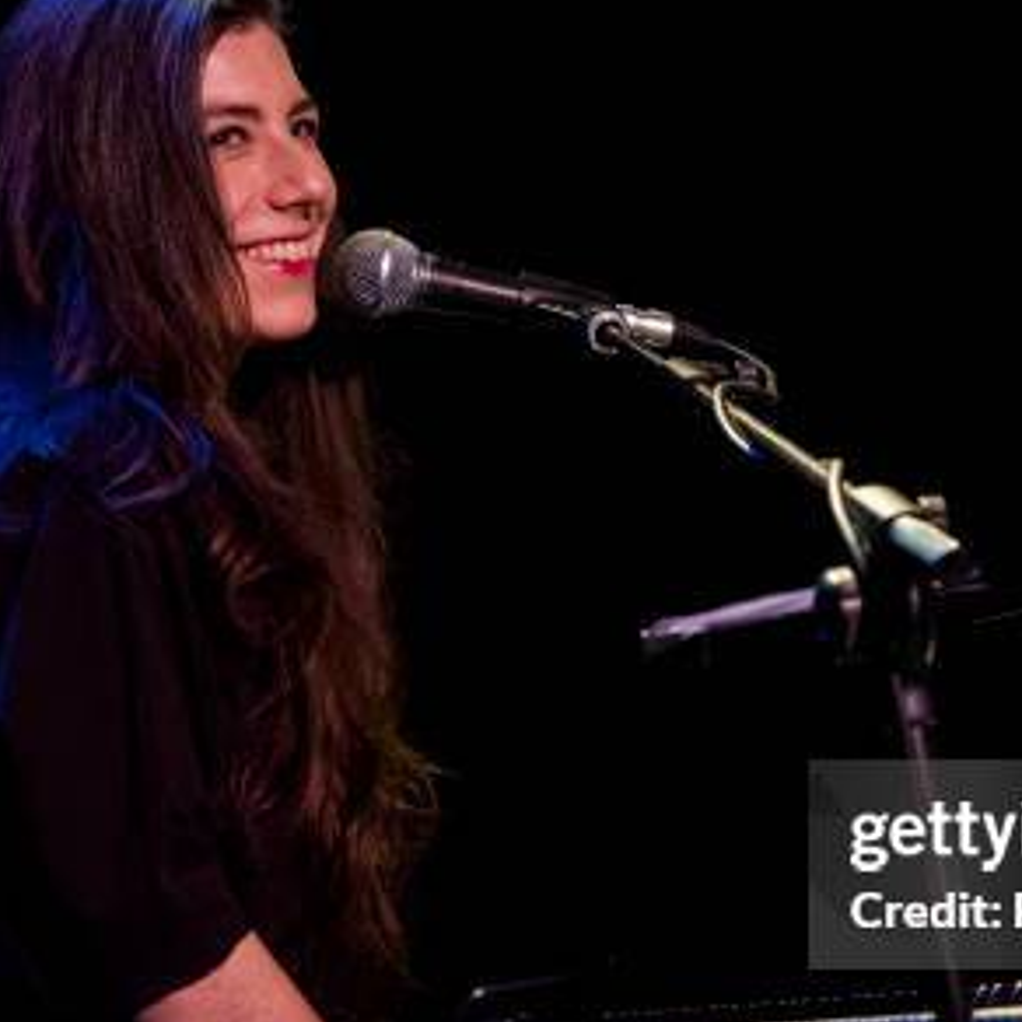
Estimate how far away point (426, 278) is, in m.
2.71
